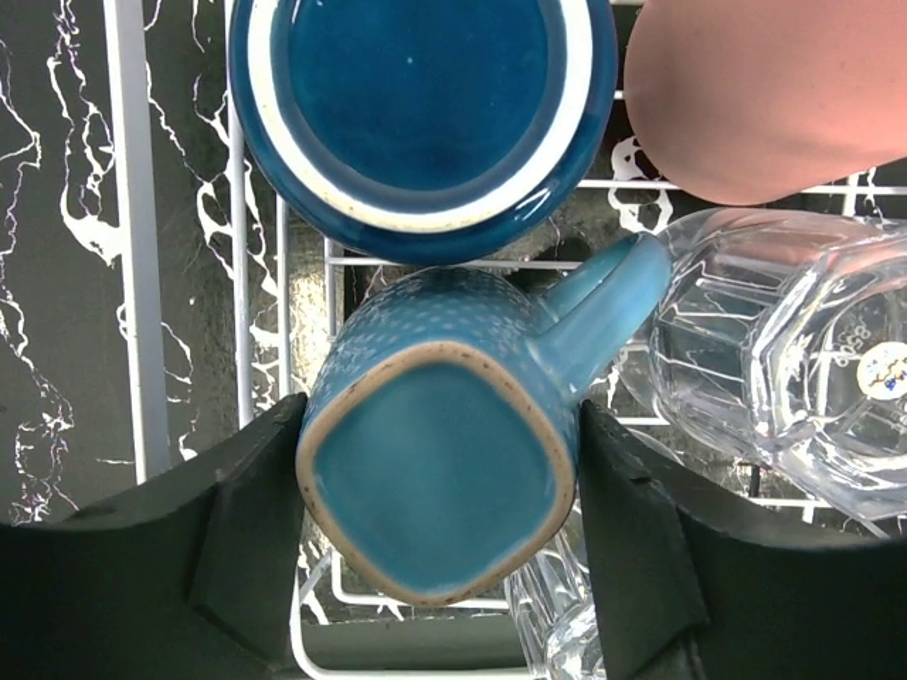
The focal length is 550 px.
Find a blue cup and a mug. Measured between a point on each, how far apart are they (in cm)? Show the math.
Blue cup: at (423, 128), depth ~ 11.5 cm
Mug: at (435, 454), depth ~ 10.6 cm
Gap across the image ~ 6.6 cm
Depth gap = 11.5 - 10.6 = 0.9 cm
Total distance = sqrt(gap across the image**2 + depth gap**2) = sqrt(6.6**2 + 0.9**2) = 6.7 cm
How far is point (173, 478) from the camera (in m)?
0.090
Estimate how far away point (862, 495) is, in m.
0.123
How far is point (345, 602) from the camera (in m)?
0.243
